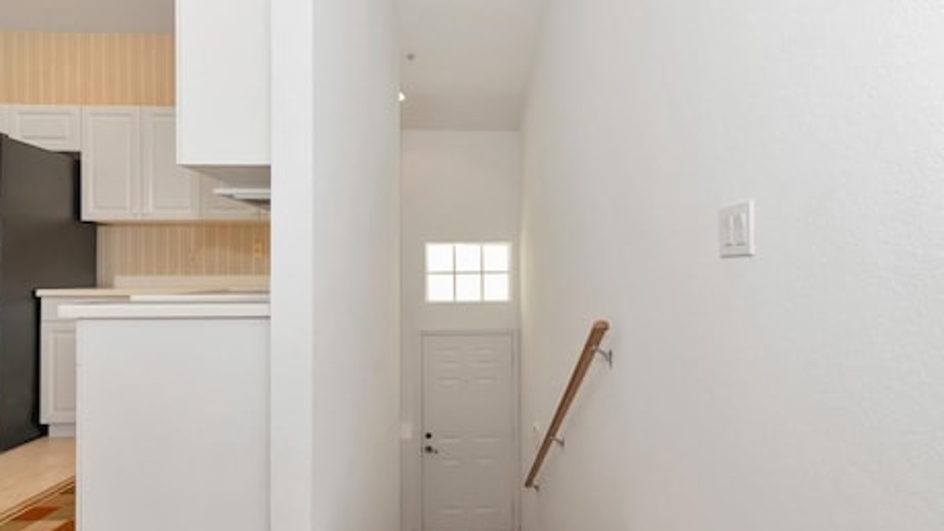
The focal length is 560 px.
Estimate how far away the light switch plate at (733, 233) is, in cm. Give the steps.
Edge pixels: (736, 202), (737, 258)
True span ≈ 12.1 cm
Apparent span = √((737 − 736)² + (258 − 202)²) = 56 px
Depth = focal length × true span ÷ apparent span = 560 × 12.1 ÷ 56 = 121.0 cm
